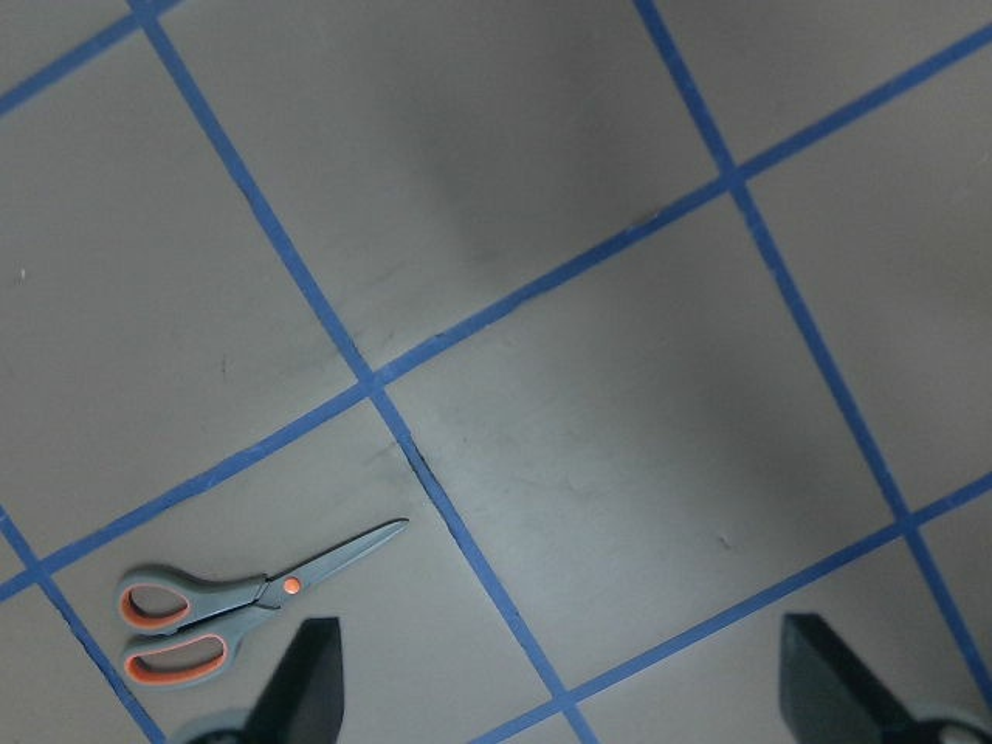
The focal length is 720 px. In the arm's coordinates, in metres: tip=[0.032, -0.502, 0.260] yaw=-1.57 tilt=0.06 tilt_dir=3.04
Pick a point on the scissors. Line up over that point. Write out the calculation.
Scissors: at (219, 613)
Going straight down, the gripper lands at: (523, 395)
Offset right in the image ≈ -0.191 m
Offset up in the image ≈ -0.136 m
Image right, in the arm's axes = (cos(yaw), sin(yaw)) = (cos(-1.57), sin(-1.57)) = (0.001, -1.000)
Image up, in the arm's axes = (-sin(yaw), cos(yaw)) = (1.000, 0.001)
Move = offset right × image right + offset up × image up = -0.191 × (0.001, -1.000) + (-0.136) × (1.000, 0.001) = (-0.136, 0.191) m
Goal = tip + move = (0.032, -0.502) + (-0.136, 0.191) = (-0.104, -0.311) m
Distance to move = √((-0.136)² + 0.191²) = 0.234 m
Lined up before moving (within 0.02 m)? 0.234 ≥ 0.02, so no
